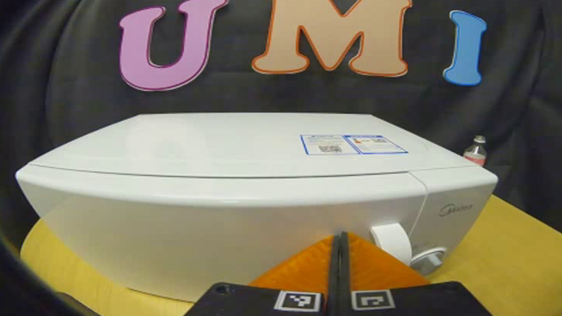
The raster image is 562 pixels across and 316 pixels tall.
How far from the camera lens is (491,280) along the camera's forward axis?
0.706ft

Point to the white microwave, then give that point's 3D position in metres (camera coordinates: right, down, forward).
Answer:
[242,204], at (-0.020, 0.026, 0.119)

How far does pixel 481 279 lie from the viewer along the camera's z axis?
0.224 metres

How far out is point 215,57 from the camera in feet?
1.596

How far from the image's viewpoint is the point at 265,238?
5.15 inches

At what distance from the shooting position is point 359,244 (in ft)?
0.398

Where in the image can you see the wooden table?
(534, 257)

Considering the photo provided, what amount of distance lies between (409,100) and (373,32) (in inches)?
8.34

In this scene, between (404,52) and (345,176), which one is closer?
(345,176)

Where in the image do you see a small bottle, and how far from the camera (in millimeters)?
(475, 150), 454 millimeters

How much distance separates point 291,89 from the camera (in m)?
0.522

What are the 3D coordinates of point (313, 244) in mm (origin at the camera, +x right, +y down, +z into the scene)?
(16, 55, 129)

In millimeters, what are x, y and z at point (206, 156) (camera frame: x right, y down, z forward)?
(-53, -1, 169)

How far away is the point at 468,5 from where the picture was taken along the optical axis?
37.6cm

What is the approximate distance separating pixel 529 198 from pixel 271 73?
912 millimetres

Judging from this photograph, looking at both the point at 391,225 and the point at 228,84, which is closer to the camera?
the point at 391,225

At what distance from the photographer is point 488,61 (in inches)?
17.54

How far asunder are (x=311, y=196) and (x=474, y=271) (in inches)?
13.53

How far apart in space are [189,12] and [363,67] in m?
0.430
